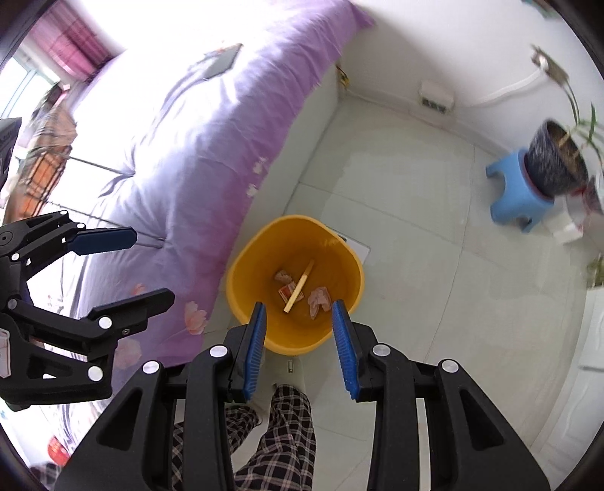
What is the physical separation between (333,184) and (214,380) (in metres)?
0.806

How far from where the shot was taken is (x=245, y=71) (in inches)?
14.31

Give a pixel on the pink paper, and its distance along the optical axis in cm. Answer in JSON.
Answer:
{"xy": [319, 297], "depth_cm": 54.6}

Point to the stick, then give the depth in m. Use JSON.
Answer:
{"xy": [299, 286], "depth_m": 0.566}

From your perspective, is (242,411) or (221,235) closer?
(221,235)

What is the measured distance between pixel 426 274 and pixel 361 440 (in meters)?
0.630

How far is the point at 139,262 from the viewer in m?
0.326

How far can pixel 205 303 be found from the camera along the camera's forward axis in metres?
0.403

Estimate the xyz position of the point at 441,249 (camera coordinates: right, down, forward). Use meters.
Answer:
(0.485, 0.004, 0.700)

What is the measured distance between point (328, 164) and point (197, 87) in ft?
1.798

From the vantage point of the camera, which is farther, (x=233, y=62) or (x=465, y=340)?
(x=465, y=340)

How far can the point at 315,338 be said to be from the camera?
390mm

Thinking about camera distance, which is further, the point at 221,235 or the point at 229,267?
the point at 229,267

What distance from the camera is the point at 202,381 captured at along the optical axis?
0.202 ft

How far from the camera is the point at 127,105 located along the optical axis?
1.656 ft

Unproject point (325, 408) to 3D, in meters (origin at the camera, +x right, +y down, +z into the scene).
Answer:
(0.081, 0.532, 0.637)

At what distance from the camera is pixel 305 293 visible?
1.902 ft

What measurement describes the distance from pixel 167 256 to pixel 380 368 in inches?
14.38

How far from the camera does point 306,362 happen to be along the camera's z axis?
0.681 meters
